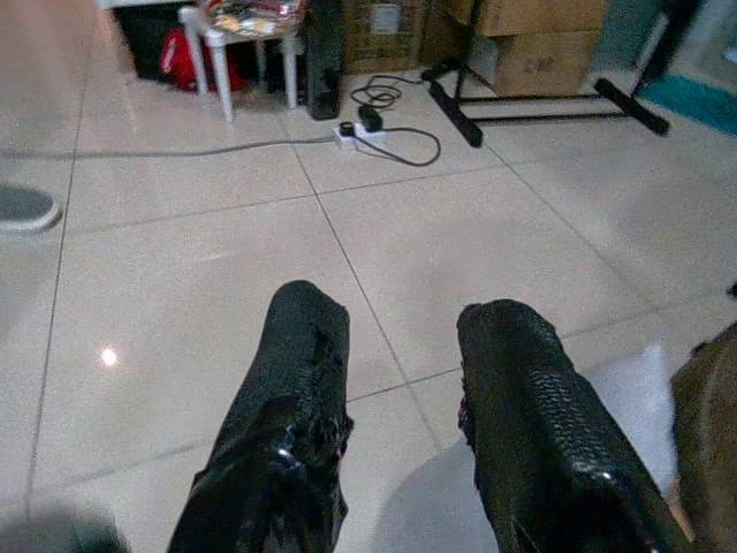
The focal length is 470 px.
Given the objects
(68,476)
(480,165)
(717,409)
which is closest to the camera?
(717,409)

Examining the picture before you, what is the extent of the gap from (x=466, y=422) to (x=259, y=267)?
0.905m

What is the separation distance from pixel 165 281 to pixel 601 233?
0.971 meters

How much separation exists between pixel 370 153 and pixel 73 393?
88.7 cm

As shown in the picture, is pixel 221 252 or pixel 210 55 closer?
pixel 221 252

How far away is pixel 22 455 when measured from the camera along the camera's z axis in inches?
27.30

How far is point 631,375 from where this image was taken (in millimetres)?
397

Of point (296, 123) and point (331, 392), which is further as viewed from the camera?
point (296, 123)

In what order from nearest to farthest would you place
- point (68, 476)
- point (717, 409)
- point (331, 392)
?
point (331, 392), point (717, 409), point (68, 476)

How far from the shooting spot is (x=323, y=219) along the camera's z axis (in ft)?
3.521

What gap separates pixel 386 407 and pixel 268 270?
378 mm

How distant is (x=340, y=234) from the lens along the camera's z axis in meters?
1.038

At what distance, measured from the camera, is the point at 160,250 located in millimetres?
977

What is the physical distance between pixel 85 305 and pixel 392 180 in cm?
73.9

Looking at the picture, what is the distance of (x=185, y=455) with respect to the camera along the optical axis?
69.5cm

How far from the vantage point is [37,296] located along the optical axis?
88.8 cm

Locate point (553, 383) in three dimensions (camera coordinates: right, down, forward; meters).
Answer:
(0.026, 0.016, 0.067)

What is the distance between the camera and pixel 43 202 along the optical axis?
1.036 meters

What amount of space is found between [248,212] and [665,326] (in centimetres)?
90.7

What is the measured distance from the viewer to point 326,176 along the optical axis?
1.192m

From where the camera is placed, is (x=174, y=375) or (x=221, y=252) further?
(x=221, y=252)

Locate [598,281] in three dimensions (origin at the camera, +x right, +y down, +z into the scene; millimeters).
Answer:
(476, 17, 973)

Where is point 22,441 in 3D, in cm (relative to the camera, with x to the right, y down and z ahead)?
(-53.5, 25.7, 70.8)
